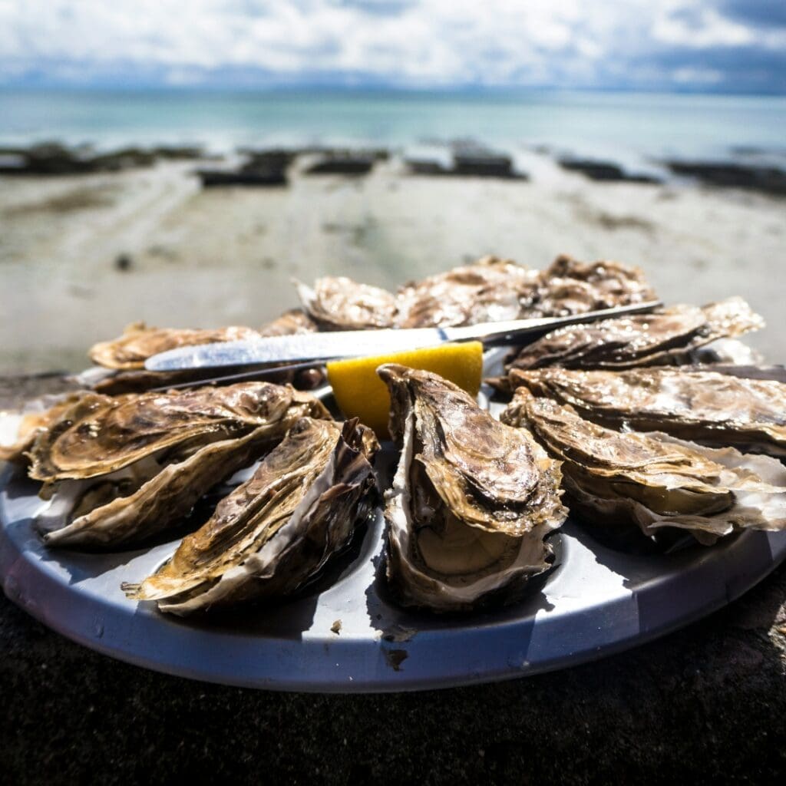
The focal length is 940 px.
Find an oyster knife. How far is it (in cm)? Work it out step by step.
Position in the image: (368, 339)
Edge pixels: (144, 363), (659, 304)
Span in pixels = √((659 - 144)² + (363 - 304)²) = 518 px
Physical span ≈ 19.9 cm
Distance from the camera = focal length × physical span / span in pixels = 940 × 19.9 / 518 = 36.1 cm
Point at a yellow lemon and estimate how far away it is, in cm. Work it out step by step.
Position in the image: (374, 391)
Edge pixels: (334, 394), (482, 357)
Span in pixels = √((482 - 334)² + (394 - 357)²) = 153 px
Physical span ≈ 5.6 cm
Distance from the camera = focal length × physical span / span in pixels = 940 × 5.6 / 153 = 34.4 cm
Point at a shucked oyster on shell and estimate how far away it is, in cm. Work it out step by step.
Position in the image: (153, 457)
Edge pixels: (44, 497), (310, 396)
Span in pixels = √((310 - 44)² + (497 - 396)²) = 285 px
Physical span ≈ 9.7 cm
Distance from the camera = focal length × physical span / span in pixels = 940 × 9.7 / 285 = 32.0 cm
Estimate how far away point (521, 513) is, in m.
0.272
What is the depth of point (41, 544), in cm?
30.0
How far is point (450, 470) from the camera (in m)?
0.283
